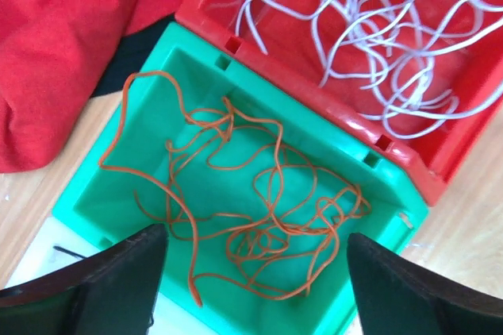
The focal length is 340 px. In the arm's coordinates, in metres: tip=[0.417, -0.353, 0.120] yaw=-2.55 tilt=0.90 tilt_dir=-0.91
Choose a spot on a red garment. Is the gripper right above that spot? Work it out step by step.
Red garment: at (51, 39)
Going straight down, the gripper lands at: (269, 224)
Error right in the picture ~ -0.138 m
Error up in the picture ~ 0.117 m
Picture right, in the arm's axes = (cos(yaw), sin(yaw)) = (cos(-2.55), sin(-2.55)) = (-0.830, -0.558)
Picture up, in the arm's axes = (-sin(yaw), cos(yaw)) = (0.558, -0.830)
Move = error right * picture right + error up * picture up = -0.138 * (-0.830, -0.558) + 0.117 * (0.558, -0.830) = (0.180, -0.020) m
Goal = tip + move = (0.417, -0.353) + (0.180, -0.020) = (0.597, -0.373) m
Distance to move = sqrt(0.180**2 + (-0.020)**2) = 0.181 m
Lined up (within 0.02 m)? 0.181 >= 0.02, so no
